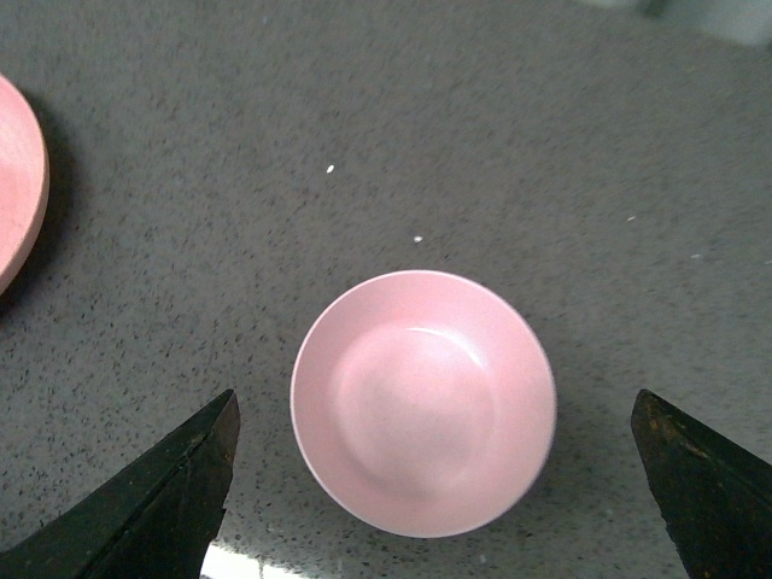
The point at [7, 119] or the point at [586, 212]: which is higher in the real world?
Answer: The point at [7, 119]
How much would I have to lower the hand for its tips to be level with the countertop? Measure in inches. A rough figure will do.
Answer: 6 inches
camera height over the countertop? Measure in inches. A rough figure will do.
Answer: 10 inches
